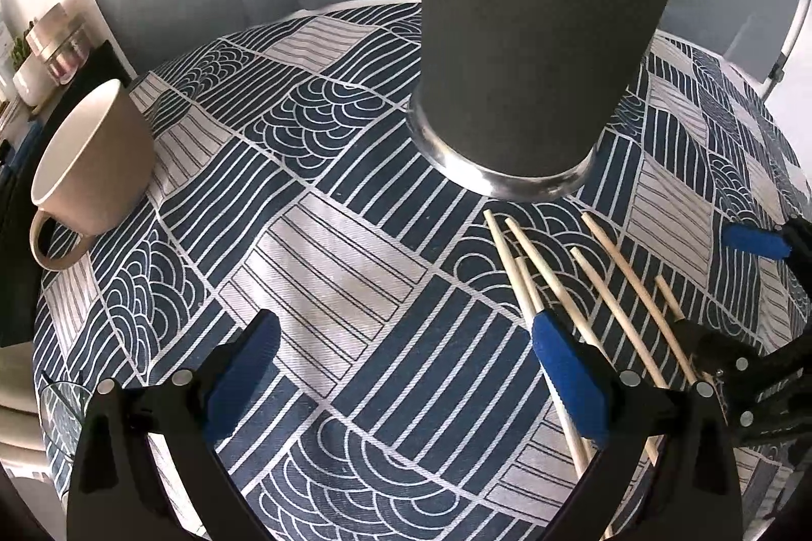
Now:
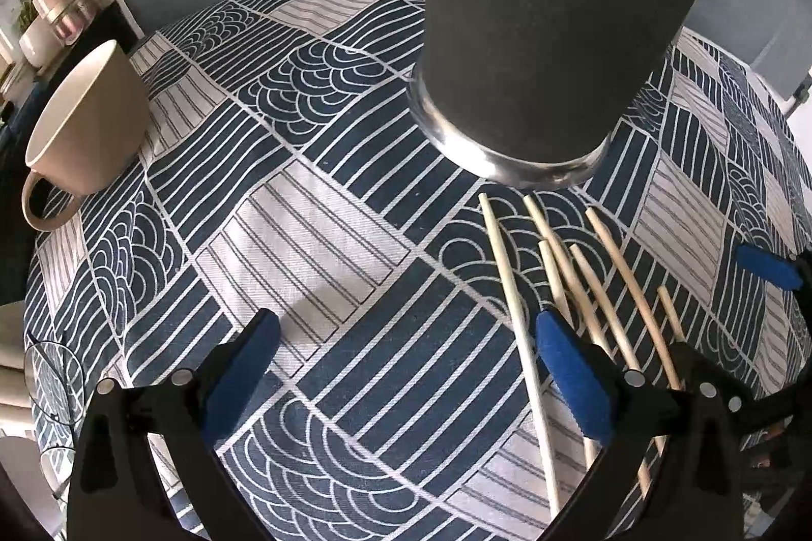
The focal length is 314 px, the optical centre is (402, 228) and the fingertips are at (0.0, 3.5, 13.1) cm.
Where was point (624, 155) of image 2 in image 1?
[610, 161]
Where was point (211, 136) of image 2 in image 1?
[222, 173]
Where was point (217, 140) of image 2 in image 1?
[228, 177]
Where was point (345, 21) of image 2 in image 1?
[339, 56]
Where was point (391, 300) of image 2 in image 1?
[414, 315]
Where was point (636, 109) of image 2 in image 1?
[617, 117]
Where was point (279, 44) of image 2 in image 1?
[278, 82]
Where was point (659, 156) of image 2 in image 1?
[643, 157]
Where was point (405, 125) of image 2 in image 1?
[409, 154]
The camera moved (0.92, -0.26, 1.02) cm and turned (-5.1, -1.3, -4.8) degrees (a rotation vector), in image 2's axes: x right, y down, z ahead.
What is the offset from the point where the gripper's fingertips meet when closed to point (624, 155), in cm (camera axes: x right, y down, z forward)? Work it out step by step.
In image 1: (610, 161)
Lens distortion: too large to triangulate
Estimated depth: about 13.7 cm
Right of the camera: about 12.1 cm
Down from the camera: about -4.0 cm
From the fingertips = (right, down, depth) - fingertips = (12.1, -4.0, 13.7) - (0.0, 3.5, 13.1) = (12.1, -7.5, 0.6) cm
Is that point where the fingertips would close? no
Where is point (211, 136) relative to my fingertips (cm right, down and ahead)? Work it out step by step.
In image 1: (222, 173)
Lens distortion: too large to triangulate
Estimated depth: about 14.5 cm
Right of the camera: about -10.6 cm
Down from the camera: about -5.1 cm
From the fingertips = (right, down, depth) - fingertips = (-10.6, -5.1, 14.5) - (0.0, 3.5, 13.1) = (-10.6, -8.6, 1.4) cm
Is that point where the fingertips would close? no
